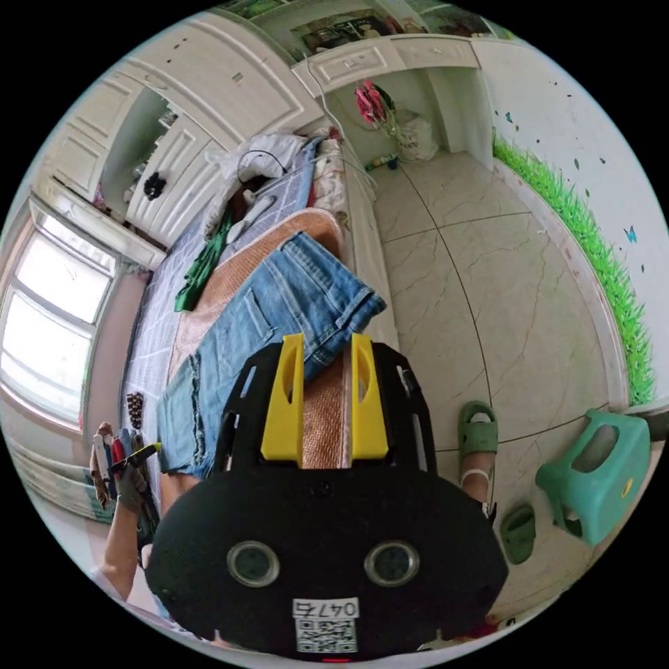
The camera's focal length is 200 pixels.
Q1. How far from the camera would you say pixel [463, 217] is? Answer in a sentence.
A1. Looking through the camera, pixel [463, 217] is about 79.7 cm away.

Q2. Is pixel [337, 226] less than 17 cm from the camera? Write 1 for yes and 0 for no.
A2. 0

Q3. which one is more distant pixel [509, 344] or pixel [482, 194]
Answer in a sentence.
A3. Of the pair pixel [509, 344] and pixel [482, 194], the one farther out is pixel [482, 194].

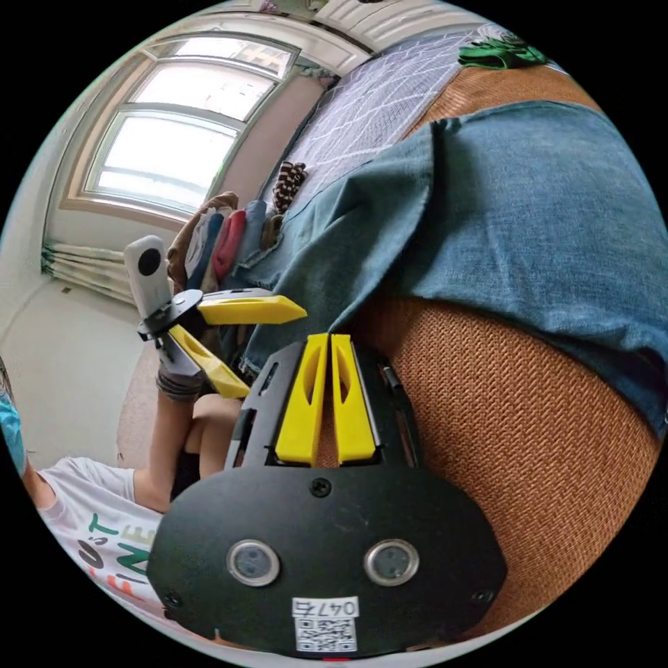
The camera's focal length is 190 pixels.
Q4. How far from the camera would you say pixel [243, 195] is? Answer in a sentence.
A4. Looking through the camera, pixel [243, 195] is about 133.6 cm away.

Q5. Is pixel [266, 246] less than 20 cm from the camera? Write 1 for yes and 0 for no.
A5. 0

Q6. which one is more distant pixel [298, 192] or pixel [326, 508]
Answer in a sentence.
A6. Of the pair pixel [298, 192] and pixel [326, 508], the one farther out is pixel [298, 192].

